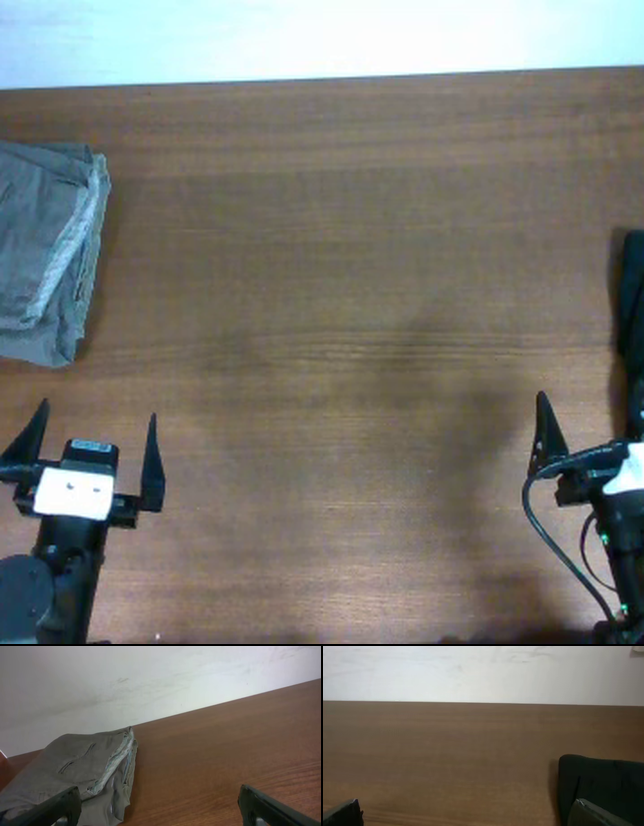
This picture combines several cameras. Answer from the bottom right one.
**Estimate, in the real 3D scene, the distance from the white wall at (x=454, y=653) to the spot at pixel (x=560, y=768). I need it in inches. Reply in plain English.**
Straight-line distance, the white wall at (x=454, y=653) to the spot at pixel (x=560, y=768): 15.1 in.

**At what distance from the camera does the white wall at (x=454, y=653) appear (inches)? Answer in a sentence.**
The distance from the camera to the white wall at (x=454, y=653) is 22.0 in.

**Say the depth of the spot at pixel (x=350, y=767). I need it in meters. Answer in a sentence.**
Along the camera's viewing axis, the spot at pixel (x=350, y=767) is 0.380 m out.

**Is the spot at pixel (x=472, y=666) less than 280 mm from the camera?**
no

